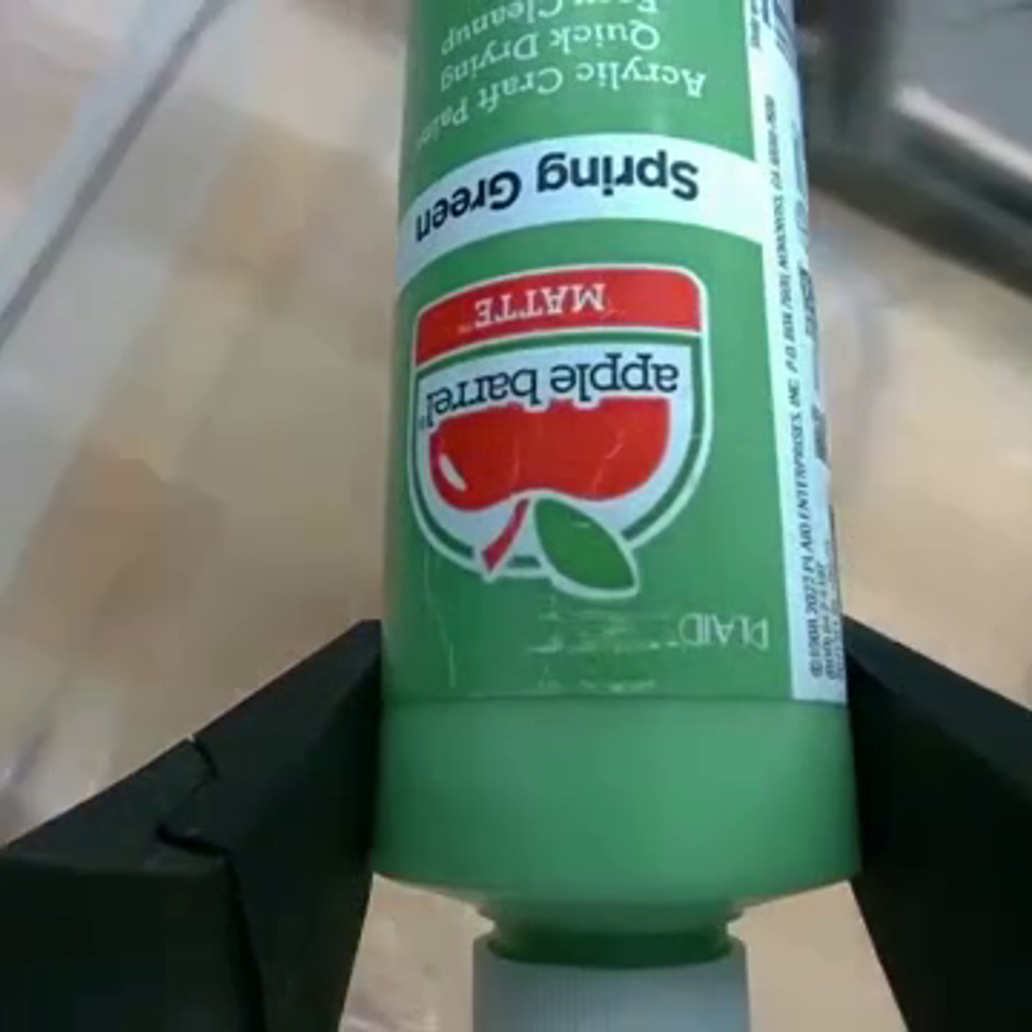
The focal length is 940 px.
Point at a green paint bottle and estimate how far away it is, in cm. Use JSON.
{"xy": [620, 741], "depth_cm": 8.0}
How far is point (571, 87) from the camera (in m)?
0.094
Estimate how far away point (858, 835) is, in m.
0.087
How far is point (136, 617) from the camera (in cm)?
20.1
